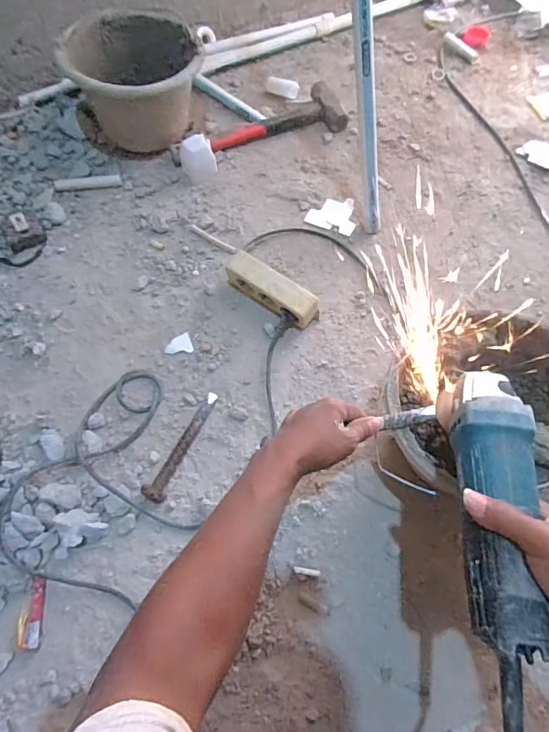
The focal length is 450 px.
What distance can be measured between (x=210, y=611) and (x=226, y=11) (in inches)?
49.67

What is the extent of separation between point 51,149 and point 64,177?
3.47 inches

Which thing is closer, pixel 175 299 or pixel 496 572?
pixel 496 572

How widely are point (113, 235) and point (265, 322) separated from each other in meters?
0.34

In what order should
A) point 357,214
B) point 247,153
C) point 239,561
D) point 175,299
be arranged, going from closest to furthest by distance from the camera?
point 239,561 → point 175,299 → point 357,214 → point 247,153

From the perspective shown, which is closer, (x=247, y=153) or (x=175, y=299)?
(x=175, y=299)

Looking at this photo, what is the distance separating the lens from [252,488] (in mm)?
383

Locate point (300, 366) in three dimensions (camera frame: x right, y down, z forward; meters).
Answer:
(0.041, 0.001, 0.710)

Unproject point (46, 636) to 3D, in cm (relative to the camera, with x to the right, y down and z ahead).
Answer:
(-27.9, 33.1, 55.1)

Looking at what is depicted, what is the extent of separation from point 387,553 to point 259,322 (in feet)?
1.28

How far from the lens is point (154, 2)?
3.204ft

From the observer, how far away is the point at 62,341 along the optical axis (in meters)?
0.73

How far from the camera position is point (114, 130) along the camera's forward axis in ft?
2.86

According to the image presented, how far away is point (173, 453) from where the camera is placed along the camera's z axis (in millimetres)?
635

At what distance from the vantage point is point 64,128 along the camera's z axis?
0.95 m

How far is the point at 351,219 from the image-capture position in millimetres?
832

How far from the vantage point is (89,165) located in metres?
0.91

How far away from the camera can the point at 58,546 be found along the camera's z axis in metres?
0.59

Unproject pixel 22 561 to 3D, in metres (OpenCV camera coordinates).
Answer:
(-0.324, 0.251, 0.577)

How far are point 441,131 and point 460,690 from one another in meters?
0.98

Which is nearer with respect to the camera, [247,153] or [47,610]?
[47,610]

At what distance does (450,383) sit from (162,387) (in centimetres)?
41.5

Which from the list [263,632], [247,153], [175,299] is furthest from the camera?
[247,153]
